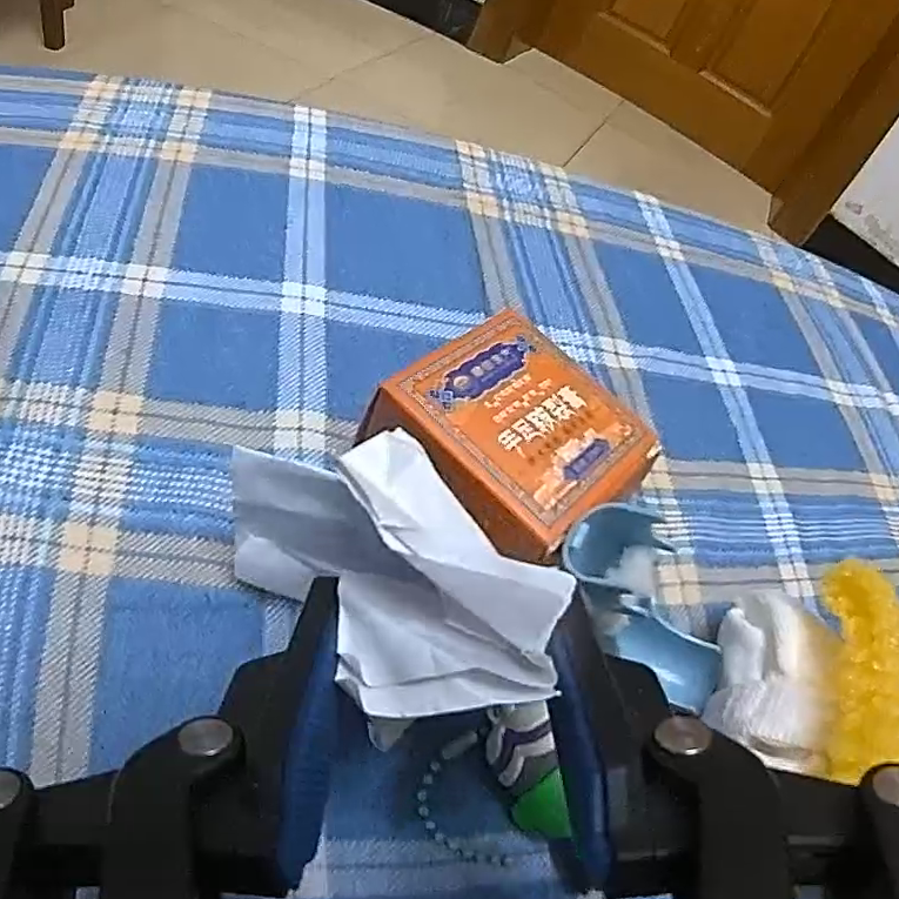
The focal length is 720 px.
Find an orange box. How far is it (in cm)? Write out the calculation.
Pixel: (524, 436)
Edges: (422, 360), (590, 507)
Span in the image = sqrt((590 - 422)**2 + (507 - 360)**2) = 223 px
True span ~ 4.5 cm
Distance = focal length * true span / span in the image = 720 * 4.5 / 223 = 14.5 cm
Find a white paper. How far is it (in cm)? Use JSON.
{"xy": [447, 626], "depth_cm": 11.3}
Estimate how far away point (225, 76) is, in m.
1.281
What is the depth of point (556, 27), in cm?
174.6
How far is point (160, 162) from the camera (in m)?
0.225
